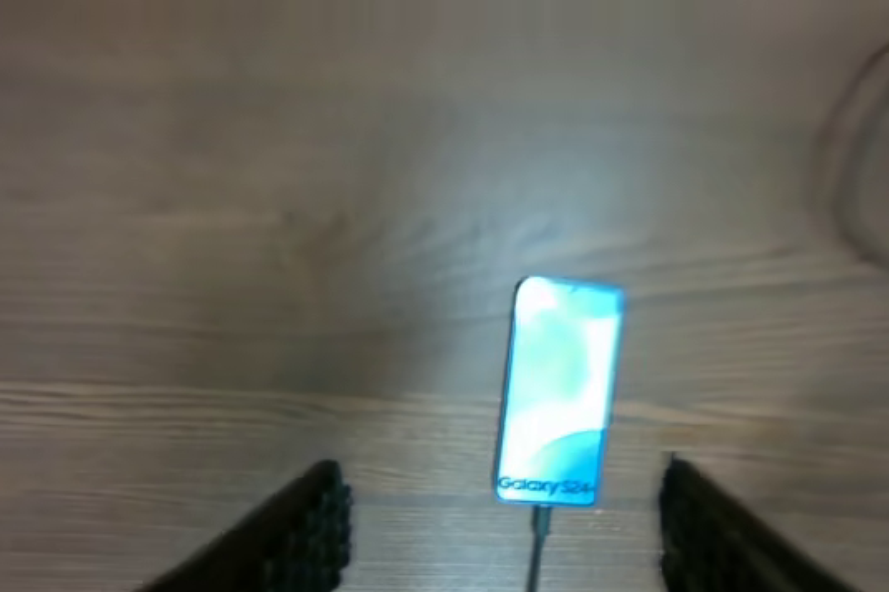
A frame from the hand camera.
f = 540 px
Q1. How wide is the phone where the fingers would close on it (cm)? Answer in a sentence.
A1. The real width of the phone is roughly 7.7 centimeters.

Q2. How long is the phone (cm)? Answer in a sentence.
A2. Measured end to end, the phone is approximately 16.0 centimeters.

